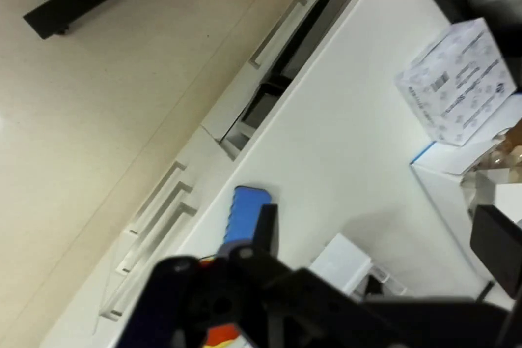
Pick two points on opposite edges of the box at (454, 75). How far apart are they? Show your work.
Real span ≈ 15.4 cm
Edge pixels: (428, 46), (490, 114)
Span in the image = sqrt((490 - 428)^2 + (114 - 46)^2) = 92 px
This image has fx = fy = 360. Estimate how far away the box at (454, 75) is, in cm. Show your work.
Depth = focal length * real span / span in the image = 360 * 15.4 / 92 = 60.3 cm
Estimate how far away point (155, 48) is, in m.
1.254
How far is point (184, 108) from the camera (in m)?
1.322
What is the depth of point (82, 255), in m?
1.313
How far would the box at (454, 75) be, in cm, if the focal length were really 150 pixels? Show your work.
Depth = focal length * real span / span in the image = 150 * 15.4 / 92 = 25.1 cm
